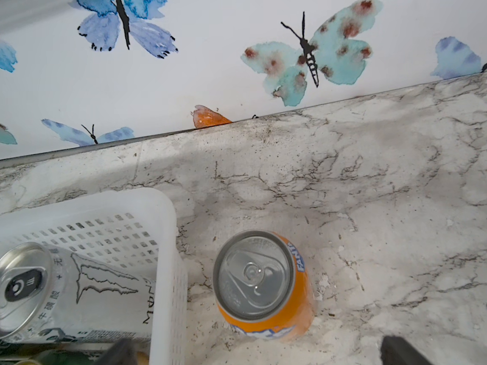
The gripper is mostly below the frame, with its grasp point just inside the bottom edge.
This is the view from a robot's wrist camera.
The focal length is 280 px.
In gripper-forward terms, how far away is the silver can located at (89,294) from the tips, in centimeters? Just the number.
8.1

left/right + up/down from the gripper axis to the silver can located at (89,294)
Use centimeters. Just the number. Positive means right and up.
[-11.1, -5.5]

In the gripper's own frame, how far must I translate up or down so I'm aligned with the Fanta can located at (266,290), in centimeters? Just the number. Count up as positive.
-3.8

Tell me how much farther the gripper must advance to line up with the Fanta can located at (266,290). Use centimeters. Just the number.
6.8

